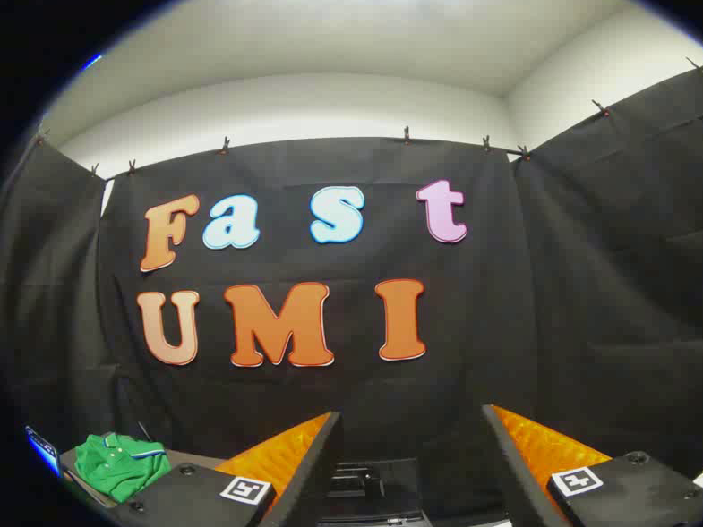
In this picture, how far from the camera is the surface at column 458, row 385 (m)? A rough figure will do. 0.96 metres
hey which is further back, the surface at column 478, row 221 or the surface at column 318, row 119 The surface at column 318, row 119
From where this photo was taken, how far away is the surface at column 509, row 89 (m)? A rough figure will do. 1.58 metres
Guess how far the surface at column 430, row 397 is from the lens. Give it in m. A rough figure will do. 0.95 metres
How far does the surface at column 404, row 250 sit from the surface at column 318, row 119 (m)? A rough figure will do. 0.98 metres
